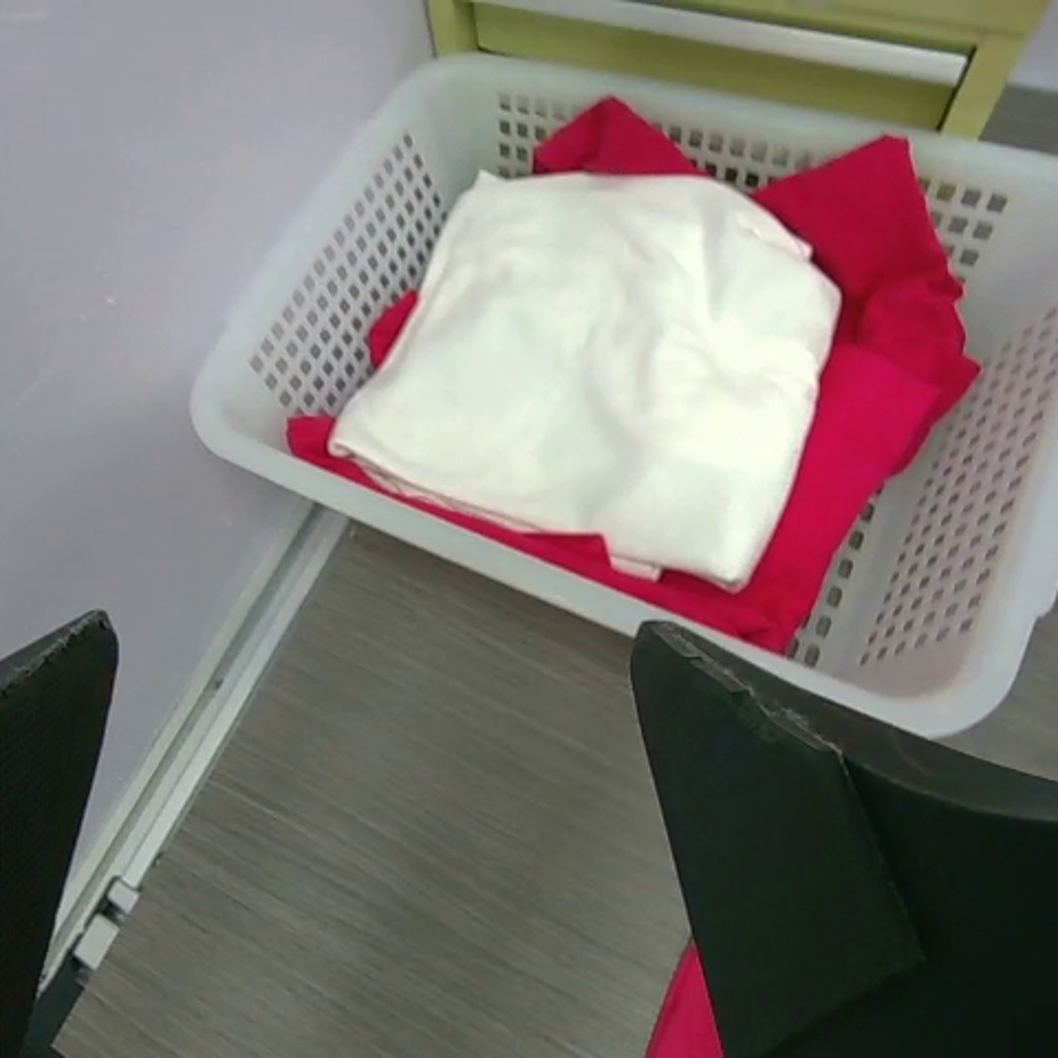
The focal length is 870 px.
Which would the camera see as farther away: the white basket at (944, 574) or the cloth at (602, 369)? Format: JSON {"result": "cloth"}
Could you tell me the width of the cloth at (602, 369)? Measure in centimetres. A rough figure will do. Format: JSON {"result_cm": 21}
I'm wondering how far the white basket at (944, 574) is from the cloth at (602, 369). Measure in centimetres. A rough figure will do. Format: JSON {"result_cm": 17}
